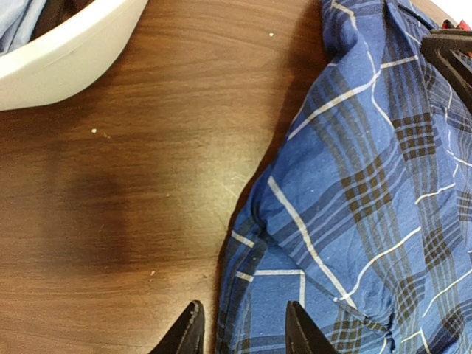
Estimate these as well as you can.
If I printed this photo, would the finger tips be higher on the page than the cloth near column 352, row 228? no
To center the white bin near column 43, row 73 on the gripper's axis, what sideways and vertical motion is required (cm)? left: 8.2 cm, up: 9.8 cm
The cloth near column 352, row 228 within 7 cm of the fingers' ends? no
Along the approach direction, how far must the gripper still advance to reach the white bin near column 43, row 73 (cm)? 1.9 cm
